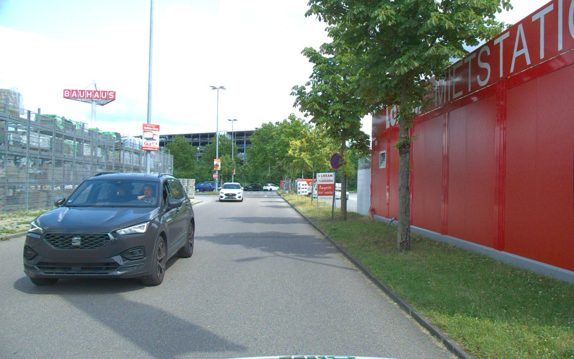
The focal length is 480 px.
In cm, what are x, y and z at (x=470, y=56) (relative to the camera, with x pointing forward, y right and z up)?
(930, 344, 221)

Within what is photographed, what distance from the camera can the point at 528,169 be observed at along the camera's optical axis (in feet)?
23.6

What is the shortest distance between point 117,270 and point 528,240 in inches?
235

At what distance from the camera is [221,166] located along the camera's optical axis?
65635 mm

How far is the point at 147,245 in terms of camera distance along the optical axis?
23.1 feet

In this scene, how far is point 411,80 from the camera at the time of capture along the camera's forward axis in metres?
9.93

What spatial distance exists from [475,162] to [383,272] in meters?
2.95

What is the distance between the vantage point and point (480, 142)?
29.0ft

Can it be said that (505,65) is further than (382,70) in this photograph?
No

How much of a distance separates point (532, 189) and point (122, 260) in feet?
19.8

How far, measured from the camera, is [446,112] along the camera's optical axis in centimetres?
1048

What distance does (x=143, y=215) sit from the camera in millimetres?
7220

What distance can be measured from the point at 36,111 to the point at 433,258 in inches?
803

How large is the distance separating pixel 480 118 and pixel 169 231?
5.85 metres

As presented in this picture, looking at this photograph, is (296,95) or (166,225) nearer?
(166,225)

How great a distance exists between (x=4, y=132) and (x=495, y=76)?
1903cm

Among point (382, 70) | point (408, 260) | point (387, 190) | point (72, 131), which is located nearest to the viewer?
point (408, 260)

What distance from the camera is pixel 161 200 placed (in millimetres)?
8214

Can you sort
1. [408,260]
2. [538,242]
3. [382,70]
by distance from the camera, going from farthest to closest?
[382,70], [408,260], [538,242]

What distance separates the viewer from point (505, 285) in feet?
20.2

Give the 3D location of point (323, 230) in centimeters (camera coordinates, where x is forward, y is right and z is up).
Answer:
(1473, 99, -157)

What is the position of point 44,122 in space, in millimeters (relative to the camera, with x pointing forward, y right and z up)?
(24471, -12509, 2598)

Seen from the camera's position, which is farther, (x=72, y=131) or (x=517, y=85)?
(x=72, y=131)
